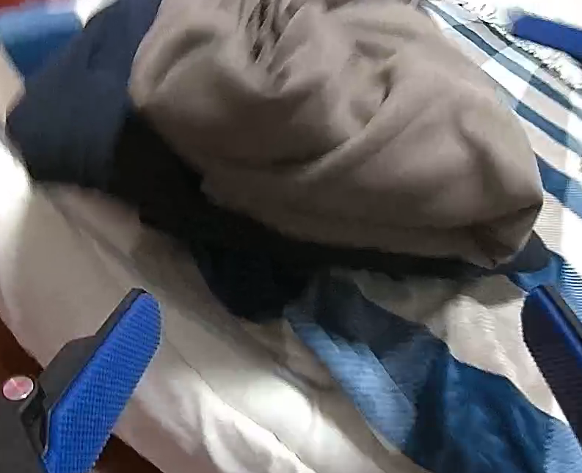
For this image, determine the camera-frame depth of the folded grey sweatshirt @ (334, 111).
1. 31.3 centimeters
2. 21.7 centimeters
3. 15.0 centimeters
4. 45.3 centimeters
2. 21.7 centimeters
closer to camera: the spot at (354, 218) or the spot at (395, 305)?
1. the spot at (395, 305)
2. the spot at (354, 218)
2. the spot at (354, 218)
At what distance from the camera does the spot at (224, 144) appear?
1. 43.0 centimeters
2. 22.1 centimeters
2. 22.1 centimeters
